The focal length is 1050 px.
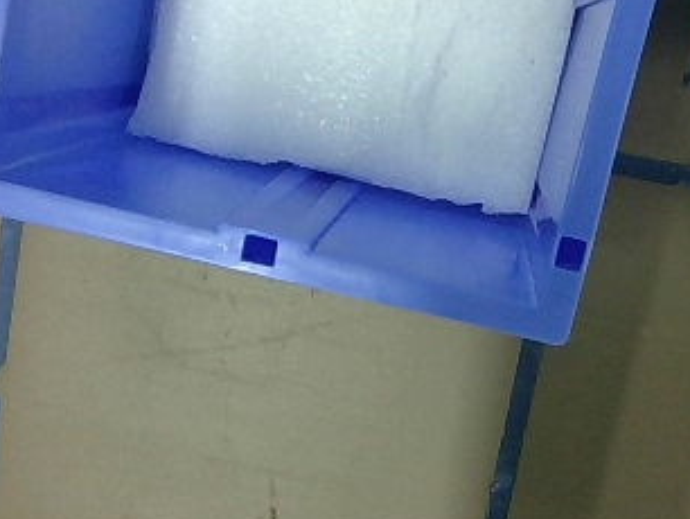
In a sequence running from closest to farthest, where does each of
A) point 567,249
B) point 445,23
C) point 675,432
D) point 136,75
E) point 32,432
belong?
point 567,249
point 445,23
point 136,75
point 675,432
point 32,432

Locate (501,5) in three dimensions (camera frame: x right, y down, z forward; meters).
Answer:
(0.062, -0.100, 0.405)

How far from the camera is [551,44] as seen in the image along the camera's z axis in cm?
40.6

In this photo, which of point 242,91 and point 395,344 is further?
point 395,344

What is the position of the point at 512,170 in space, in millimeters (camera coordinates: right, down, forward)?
(68, -36, 418)

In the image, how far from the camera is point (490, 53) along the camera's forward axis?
41.0 cm

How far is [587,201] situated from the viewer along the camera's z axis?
314mm

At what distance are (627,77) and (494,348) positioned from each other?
193mm

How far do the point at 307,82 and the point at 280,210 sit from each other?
0.071 m

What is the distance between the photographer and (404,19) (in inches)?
16.19

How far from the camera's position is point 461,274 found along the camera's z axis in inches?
13.44

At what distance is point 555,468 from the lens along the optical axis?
479 millimetres

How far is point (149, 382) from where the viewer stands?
49.4 centimetres

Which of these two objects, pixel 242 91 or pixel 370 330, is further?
pixel 370 330

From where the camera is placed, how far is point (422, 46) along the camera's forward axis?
1.353 feet

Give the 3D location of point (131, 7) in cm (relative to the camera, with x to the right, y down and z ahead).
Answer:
(-8.2, -9.8, 41.6)

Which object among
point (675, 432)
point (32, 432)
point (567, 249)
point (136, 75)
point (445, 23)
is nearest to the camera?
point (567, 249)

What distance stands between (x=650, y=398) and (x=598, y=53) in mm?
213

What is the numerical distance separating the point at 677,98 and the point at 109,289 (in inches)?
10.48

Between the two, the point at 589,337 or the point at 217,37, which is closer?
the point at 217,37

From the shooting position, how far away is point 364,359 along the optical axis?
0.479 m

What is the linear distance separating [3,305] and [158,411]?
84 millimetres

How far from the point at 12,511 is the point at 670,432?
309 mm
